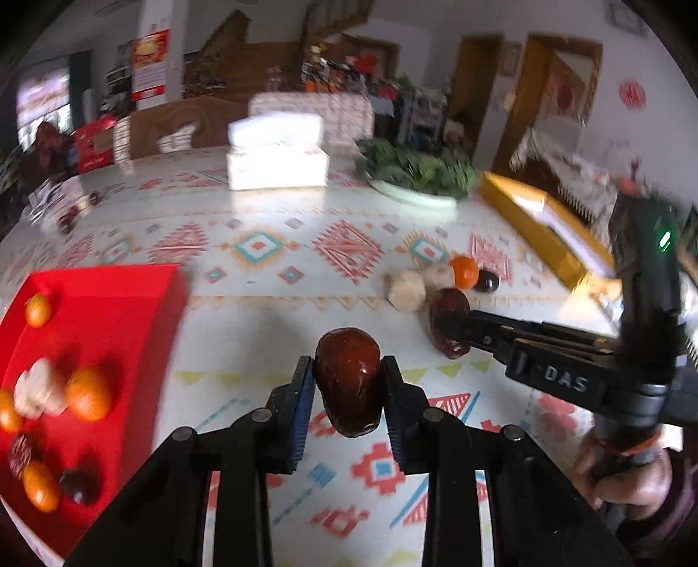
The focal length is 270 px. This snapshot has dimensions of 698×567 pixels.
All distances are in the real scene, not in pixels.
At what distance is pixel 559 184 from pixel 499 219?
129.6 cm

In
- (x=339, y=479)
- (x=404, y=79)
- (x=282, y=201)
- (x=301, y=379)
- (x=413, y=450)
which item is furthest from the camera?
(x=404, y=79)

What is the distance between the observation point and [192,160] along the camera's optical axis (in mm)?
441

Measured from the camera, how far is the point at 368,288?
0.23 meters

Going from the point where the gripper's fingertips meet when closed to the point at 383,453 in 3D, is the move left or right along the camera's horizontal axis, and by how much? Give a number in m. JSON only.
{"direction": "right", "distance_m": 0.021}

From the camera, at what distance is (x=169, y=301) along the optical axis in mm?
158

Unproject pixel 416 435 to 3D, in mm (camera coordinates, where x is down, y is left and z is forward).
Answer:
(41, -20, 68)

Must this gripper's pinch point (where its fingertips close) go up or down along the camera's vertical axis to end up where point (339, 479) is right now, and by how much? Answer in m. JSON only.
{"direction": "down", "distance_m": 0.067}

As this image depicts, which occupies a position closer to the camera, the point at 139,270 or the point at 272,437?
the point at 272,437

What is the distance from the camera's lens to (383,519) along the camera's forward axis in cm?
10.6

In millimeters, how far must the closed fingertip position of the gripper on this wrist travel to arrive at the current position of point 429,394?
74

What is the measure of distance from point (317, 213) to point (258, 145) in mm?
140

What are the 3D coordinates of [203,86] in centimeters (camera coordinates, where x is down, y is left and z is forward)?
(-268.7, 186.9, 230.5)

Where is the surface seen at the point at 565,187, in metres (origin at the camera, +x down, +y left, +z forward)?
(-0.608, -1.240, 1.061)

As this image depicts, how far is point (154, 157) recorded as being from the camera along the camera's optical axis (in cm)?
47.2

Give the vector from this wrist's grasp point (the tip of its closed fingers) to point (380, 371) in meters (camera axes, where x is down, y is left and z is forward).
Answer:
(-0.003, -0.013, -0.025)

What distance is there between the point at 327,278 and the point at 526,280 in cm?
24.8

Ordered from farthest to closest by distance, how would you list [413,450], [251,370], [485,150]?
[485,150]
[251,370]
[413,450]

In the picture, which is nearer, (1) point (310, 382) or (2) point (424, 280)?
(1) point (310, 382)

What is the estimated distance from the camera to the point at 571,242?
0.42 meters

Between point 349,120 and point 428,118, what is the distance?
10.723ft

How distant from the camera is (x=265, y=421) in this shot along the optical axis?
70mm

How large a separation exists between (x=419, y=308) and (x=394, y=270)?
2.01 inches

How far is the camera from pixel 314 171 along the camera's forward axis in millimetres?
351

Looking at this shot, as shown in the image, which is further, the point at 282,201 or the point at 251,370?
the point at 282,201

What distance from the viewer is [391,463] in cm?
13.1

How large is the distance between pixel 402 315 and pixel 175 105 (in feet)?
2.97
